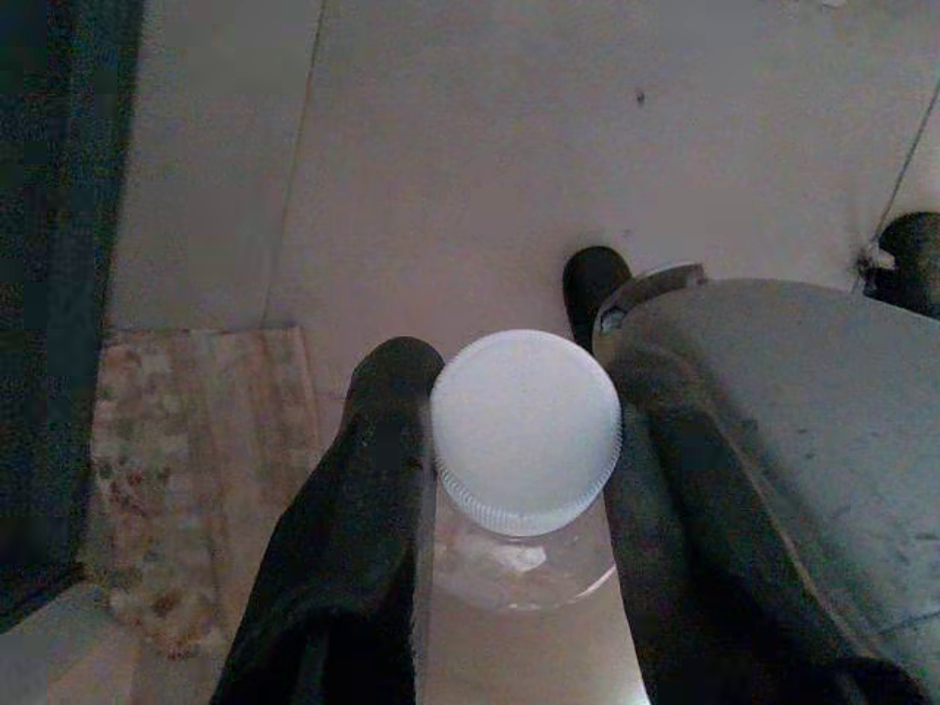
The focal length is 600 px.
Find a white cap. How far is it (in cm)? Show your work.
Location: (523, 404)
Opposite edges: (521, 331), (533, 535)
Size in the image = √((533 - 521)² + (535 - 331)²) = 204 px
Physical size ≈ 3.0 cm
Distance = focal length × physical size / size in the image = 600 × 3.0 / 204 = 8.8 cm
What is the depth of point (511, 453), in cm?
8.4
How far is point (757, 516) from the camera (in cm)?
6.1
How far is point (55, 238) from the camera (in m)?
0.622
